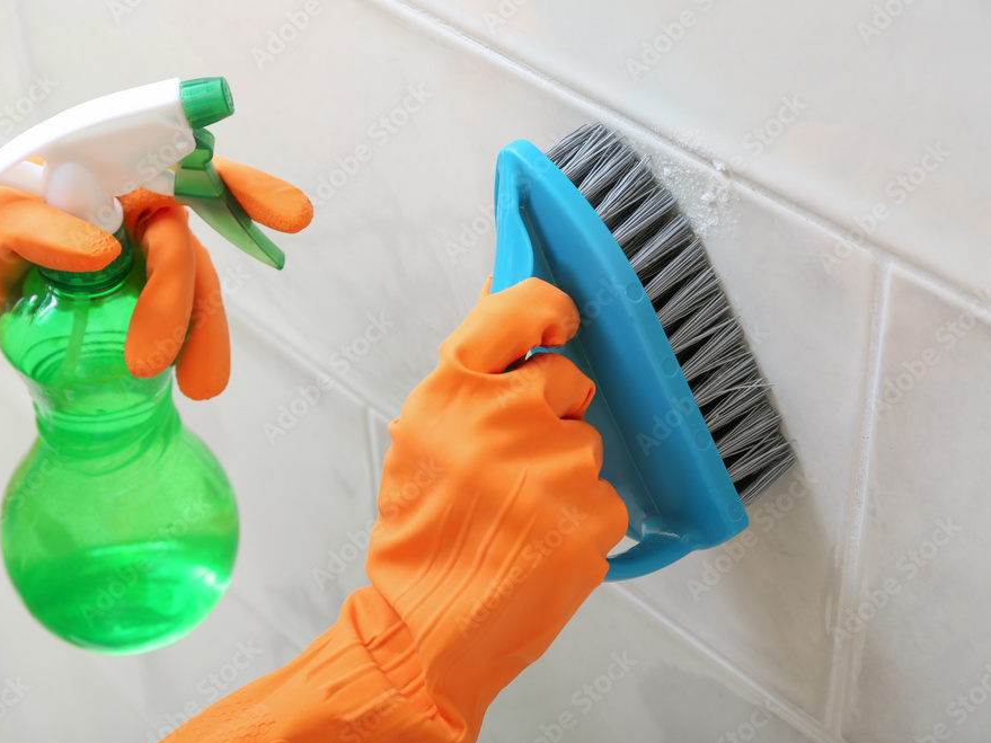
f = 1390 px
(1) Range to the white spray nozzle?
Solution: 17.7 inches
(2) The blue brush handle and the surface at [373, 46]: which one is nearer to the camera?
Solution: the blue brush handle
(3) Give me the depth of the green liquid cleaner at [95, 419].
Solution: 19.8 inches
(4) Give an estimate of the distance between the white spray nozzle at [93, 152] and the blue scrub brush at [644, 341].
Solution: 7.6 inches
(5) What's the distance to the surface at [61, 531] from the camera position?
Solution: 20.0 inches
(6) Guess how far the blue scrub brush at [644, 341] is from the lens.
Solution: 18.7 inches
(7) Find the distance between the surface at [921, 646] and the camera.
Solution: 20.1 inches
